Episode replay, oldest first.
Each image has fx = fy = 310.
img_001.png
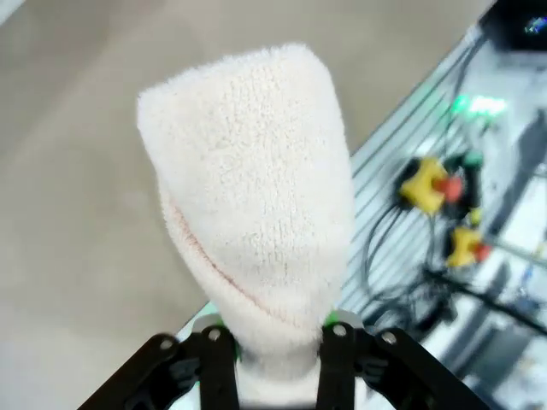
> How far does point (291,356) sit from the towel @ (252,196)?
Approximately 6.3 centimeters.
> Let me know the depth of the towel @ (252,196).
Approximately 8.4 centimeters.
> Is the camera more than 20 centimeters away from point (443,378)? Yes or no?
No.
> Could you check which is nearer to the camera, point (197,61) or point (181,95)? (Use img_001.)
Point (181,95).
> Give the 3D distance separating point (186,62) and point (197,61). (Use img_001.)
Approximately 0.9 centimeters.
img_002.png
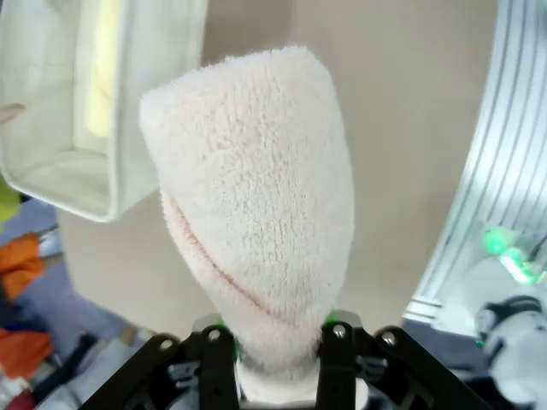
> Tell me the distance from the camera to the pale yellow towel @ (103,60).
Approximately 26.5 centimeters.
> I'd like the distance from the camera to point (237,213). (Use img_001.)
Approximately 8.6 centimeters.
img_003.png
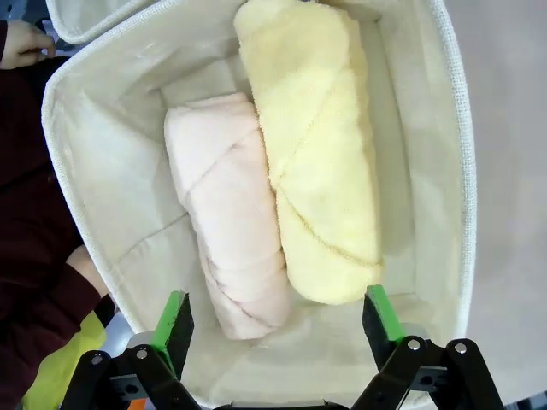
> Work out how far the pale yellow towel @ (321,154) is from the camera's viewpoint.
Approximately 18.2 centimeters.
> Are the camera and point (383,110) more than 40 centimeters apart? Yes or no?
No.
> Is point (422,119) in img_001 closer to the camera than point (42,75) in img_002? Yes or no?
No.
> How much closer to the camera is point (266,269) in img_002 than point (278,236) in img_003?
13.9 centimeters.
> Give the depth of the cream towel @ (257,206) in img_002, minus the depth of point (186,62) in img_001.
-13.2 centimeters.
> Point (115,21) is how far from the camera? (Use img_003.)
Approximately 14.3 centimeters.
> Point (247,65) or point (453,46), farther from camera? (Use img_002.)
Point (453,46).
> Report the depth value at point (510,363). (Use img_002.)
Approximately 28.7 centimeters.
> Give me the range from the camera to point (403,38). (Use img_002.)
Approximately 26.4 centimeters.
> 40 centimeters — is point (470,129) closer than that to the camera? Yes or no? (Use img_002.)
Yes.
